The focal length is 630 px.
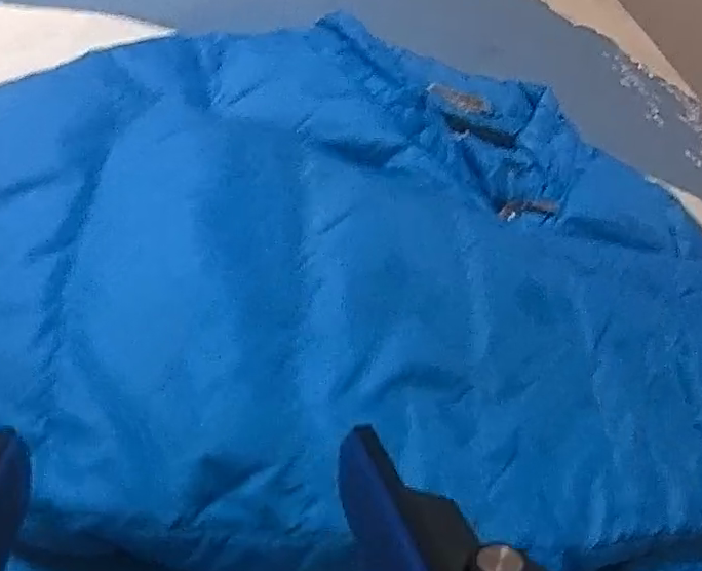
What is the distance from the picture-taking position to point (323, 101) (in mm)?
286

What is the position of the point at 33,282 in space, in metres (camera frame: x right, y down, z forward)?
(-0.078, -0.001, 0.142)

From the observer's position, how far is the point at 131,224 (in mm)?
161

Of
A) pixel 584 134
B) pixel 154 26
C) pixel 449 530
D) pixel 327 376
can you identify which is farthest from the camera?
pixel 584 134

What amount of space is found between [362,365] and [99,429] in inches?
2.81

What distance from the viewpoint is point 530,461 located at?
18.2cm

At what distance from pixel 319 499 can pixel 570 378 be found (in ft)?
0.368

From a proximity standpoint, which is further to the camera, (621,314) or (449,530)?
(621,314)

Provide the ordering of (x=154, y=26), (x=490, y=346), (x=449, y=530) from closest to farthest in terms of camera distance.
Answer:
(x=449, y=530) → (x=490, y=346) → (x=154, y=26)

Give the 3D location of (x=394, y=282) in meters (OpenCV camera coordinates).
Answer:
(0.013, -0.001, 0.190)

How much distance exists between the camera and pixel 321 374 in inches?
6.32

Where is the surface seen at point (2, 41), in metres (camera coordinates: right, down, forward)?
(-0.167, -0.125, 0.263)

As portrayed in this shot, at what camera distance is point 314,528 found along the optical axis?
138 millimetres

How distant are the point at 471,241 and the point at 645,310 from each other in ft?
0.374

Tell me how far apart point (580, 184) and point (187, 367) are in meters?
0.294

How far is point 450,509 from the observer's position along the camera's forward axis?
0.313 feet

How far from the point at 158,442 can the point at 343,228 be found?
9.0 centimetres

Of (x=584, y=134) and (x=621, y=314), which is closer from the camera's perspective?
(x=621, y=314)

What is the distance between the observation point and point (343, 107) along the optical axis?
0.290 m

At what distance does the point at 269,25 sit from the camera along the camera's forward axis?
36.3 centimetres

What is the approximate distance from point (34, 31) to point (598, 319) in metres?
0.300

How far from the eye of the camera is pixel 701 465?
0.768 feet
